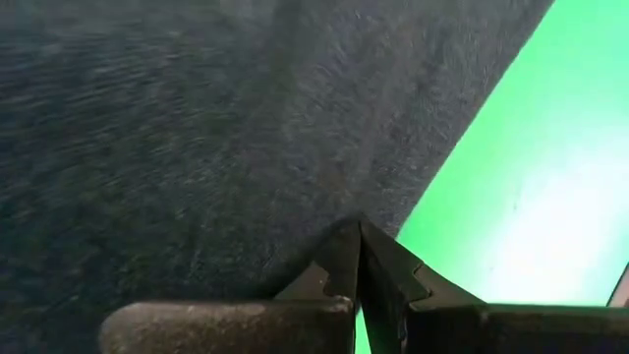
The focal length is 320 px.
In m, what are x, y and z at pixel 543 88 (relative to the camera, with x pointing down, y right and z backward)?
(-0.041, 0.102, -0.143)

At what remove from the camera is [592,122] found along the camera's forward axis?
5.74 inches

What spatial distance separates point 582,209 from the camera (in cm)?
14.5

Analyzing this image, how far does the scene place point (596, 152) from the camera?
146 mm

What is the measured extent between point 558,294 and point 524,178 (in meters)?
0.055

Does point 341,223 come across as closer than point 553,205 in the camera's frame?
Yes

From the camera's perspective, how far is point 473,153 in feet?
0.455

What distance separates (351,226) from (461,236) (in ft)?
0.216

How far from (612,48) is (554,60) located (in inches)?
1.20

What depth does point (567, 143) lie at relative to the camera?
14.4 centimetres

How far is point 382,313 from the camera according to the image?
0.071 m

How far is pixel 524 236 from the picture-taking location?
0.462 feet

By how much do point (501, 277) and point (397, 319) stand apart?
4.06 inches

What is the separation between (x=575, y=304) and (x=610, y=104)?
3.69 inches

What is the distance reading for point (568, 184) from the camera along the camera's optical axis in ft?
0.472

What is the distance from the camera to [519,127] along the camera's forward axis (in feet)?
0.463

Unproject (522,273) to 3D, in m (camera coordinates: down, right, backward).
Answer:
(0.042, 0.091, -0.140)

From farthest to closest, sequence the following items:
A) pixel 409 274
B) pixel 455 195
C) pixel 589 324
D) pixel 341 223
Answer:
pixel 455 195
pixel 341 223
pixel 409 274
pixel 589 324

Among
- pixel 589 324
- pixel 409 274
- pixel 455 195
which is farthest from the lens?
pixel 455 195

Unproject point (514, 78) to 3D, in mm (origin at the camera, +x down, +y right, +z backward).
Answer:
(-46, 88, -141)

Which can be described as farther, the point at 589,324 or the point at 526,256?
the point at 526,256

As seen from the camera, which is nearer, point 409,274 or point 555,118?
point 409,274
